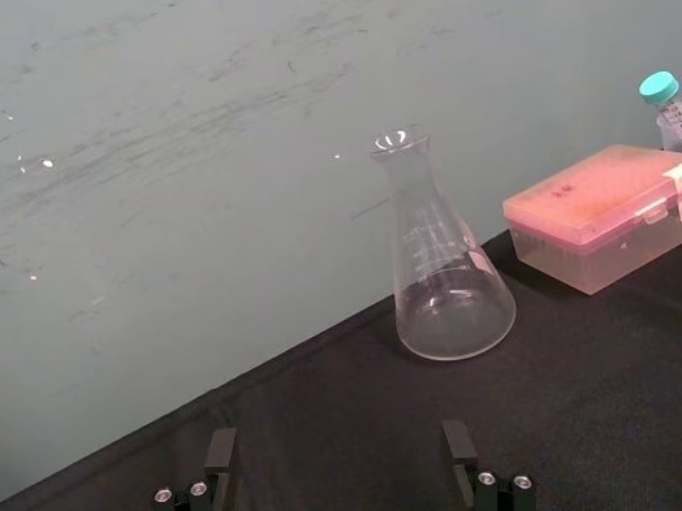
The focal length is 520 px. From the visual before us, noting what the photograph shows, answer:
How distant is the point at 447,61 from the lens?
628 millimetres

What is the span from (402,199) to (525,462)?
6.40 inches

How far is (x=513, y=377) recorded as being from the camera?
11.94 inches

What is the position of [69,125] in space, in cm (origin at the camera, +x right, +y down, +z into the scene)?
(-28.0, -13.5, 51.9)

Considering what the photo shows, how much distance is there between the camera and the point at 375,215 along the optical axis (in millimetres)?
659

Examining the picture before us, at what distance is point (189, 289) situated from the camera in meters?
0.612

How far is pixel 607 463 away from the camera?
0.233 m

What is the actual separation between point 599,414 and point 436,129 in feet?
1.508

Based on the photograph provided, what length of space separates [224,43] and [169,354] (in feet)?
1.213

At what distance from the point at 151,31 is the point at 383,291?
413 millimetres

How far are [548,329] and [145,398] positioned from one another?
50.3cm

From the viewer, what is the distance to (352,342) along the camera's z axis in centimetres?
41.2

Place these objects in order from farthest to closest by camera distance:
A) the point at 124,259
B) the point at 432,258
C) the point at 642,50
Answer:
the point at 642,50 > the point at 124,259 > the point at 432,258

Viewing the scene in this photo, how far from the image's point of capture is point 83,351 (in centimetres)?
59.5

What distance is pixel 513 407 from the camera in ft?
0.932

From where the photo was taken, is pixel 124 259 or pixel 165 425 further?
pixel 124 259

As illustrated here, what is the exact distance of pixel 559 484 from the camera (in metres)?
0.233

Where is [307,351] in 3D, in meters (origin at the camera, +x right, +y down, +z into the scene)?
(-0.027, 0.079, 0.424)

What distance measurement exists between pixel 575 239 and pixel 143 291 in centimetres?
46.7

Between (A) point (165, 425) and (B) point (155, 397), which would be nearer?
(A) point (165, 425)

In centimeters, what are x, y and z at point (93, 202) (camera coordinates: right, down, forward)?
(-26.9, -5.8, 54.7)

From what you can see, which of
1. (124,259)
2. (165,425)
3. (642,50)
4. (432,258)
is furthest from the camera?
(642,50)

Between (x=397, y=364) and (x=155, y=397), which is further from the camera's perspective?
(x=155, y=397)
